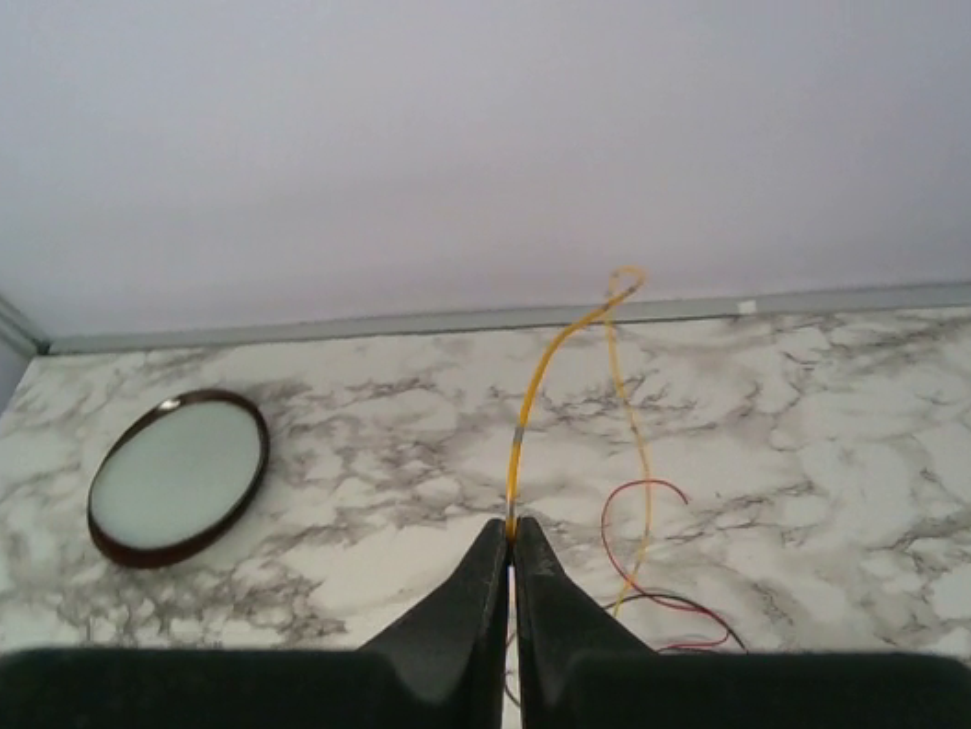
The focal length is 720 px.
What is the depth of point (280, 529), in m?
0.685
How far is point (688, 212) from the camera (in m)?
0.629
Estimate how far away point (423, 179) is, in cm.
63.3
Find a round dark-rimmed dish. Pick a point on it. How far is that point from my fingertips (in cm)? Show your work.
Where the fingertips would meet: pixel (496, 533), depth ≈ 14.9 cm
Round dark-rimmed dish: pixel (155, 556), depth ≈ 67.2 cm
Forward = object depth - fingertip depth = 67.2 - 14.9 = 52.3 cm
Right of the fingertips ≈ -34.0 cm
Down from the fingertips ≈ 8.6 cm
Straight-line distance = sqrt(forward^2 + right^2 + down^2) = sqrt(52.3^2 + (-34.0)^2 + 8.6^2) = 63.0 cm
